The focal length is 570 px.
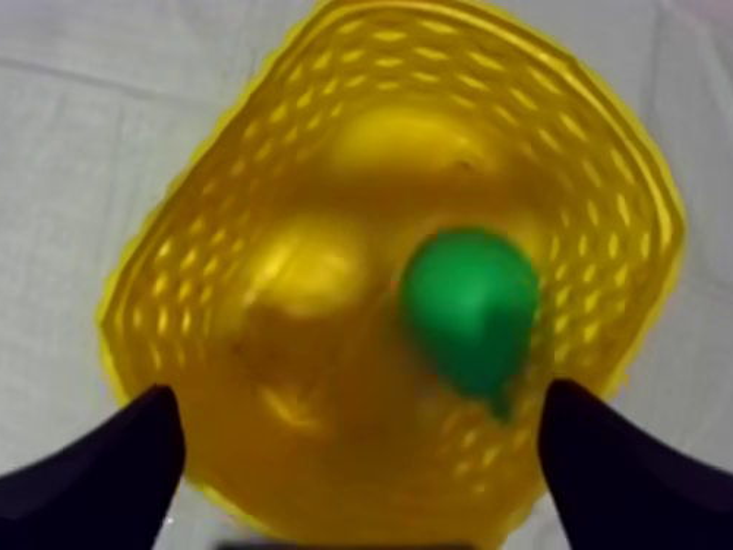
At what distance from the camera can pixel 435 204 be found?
0.964 feet

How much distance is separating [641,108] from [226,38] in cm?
24.8

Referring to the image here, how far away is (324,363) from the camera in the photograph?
28.3 cm

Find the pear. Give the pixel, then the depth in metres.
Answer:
[468, 310], 0.235 metres

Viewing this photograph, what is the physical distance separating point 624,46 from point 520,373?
0.21m

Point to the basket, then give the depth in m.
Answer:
(228, 220), 0.237 m

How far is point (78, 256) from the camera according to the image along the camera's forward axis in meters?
0.28

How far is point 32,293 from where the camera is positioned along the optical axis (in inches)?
11.09

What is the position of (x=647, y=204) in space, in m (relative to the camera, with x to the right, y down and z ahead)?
(0.116, -0.030, 0.214)

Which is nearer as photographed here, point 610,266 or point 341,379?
point 610,266

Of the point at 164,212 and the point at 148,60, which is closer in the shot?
the point at 164,212

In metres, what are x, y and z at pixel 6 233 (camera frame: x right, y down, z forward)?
(-0.209, -0.024, 0.282)

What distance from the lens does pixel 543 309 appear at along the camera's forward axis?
272mm

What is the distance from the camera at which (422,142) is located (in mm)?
292

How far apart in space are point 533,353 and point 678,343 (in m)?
0.12

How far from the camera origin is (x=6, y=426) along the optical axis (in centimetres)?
27.7

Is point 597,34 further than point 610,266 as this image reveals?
Yes

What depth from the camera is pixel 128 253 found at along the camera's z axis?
0.19m

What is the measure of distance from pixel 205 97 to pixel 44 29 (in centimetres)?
12.4
